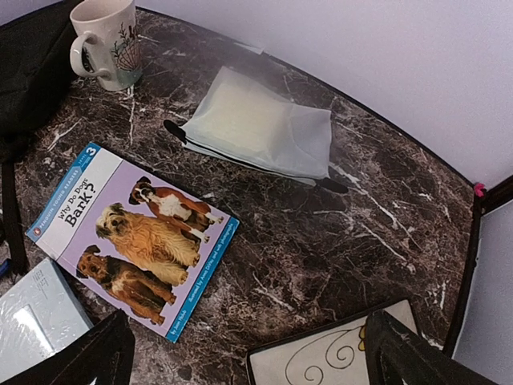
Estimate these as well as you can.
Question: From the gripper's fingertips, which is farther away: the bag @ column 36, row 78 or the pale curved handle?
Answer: bag

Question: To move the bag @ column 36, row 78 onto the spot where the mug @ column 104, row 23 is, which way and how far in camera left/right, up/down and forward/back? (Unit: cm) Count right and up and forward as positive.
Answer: [+12, +5, -2]

